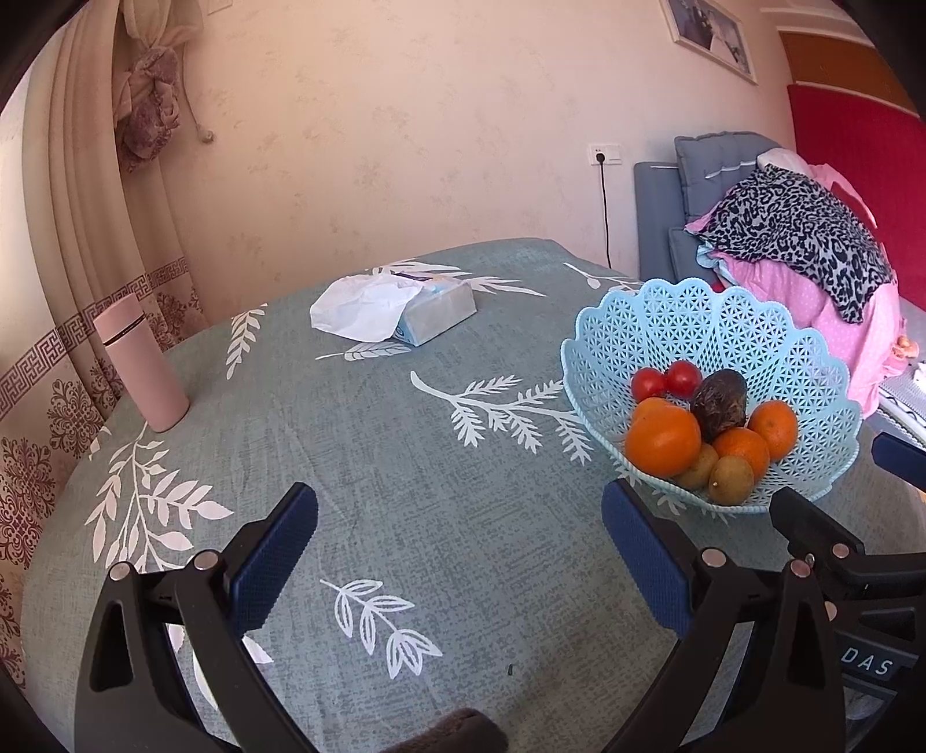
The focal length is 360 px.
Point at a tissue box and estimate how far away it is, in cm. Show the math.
Pixel: (445, 302)
Opposite edges: (432, 338), (441, 277)
Apparent size = sqrt((441 - 432)^2 + (338 - 277)^2) = 62 px
True size ≈ 6.5 cm
Depth = focal length * true size / apparent size = 360 * 6.5 / 62 = 37.7 cm
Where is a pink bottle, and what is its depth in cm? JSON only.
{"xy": [159, 395], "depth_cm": 30.1}
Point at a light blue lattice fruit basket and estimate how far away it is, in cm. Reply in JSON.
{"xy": [660, 325], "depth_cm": 25.9}
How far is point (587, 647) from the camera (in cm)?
11.8
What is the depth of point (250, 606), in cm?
6.0
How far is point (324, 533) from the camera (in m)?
0.192
